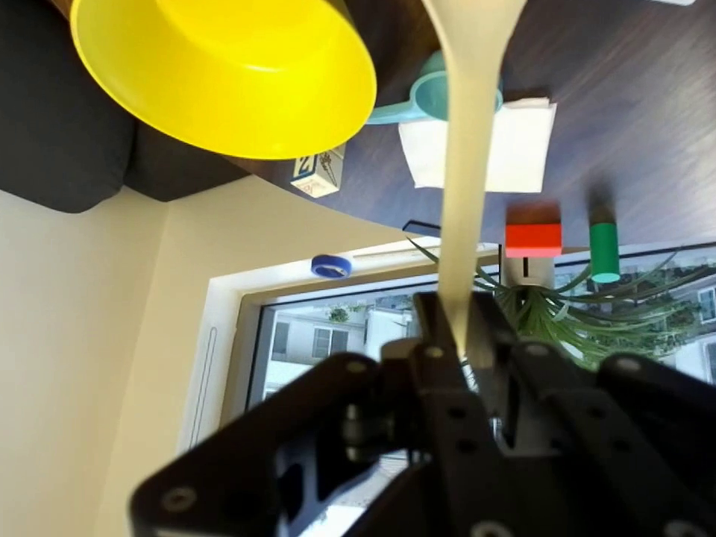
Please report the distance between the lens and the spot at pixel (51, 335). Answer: 154.8 centimeters.
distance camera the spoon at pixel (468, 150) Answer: 14.7 centimeters.
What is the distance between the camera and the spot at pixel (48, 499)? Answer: 149.2 centimeters.
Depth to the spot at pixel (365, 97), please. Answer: 34.5 centimeters.
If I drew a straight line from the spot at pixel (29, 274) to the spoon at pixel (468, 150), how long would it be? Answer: 167.8 centimeters.
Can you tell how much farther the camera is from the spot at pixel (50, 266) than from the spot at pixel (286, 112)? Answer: 116.1 centimeters.
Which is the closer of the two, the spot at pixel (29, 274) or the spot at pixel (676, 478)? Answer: The spot at pixel (676, 478).
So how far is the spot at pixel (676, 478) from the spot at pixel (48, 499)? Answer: 177.9 centimeters.
